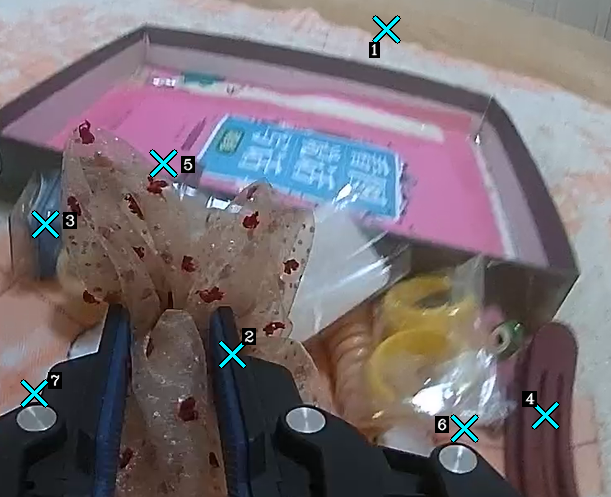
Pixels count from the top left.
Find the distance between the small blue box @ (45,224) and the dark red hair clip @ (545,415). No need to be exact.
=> 0.21 m
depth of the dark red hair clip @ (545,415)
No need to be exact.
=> 0.18 m
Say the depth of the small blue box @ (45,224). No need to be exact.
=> 0.18 m
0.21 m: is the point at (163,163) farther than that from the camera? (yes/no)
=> Yes
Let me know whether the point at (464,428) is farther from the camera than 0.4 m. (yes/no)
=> No
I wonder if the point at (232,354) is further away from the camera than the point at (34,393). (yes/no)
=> No
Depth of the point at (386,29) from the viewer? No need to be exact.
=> 0.69 m
